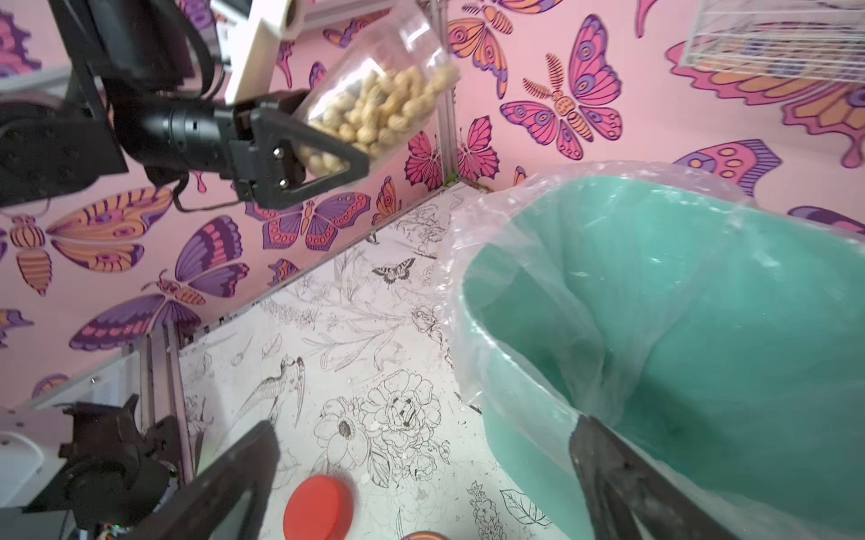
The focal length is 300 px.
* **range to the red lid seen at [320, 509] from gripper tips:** 33.3 centimeters
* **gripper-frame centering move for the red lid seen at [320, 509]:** 11.7 centimeters left; 28.6 centimeters down
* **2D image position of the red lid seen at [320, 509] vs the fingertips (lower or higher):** lower
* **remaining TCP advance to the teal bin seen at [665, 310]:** 19.1 centimeters
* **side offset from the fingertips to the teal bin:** 23.7 centimeters right
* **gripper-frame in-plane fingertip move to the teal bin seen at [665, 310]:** 23.7 centimeters right; 8.5 centimeters down
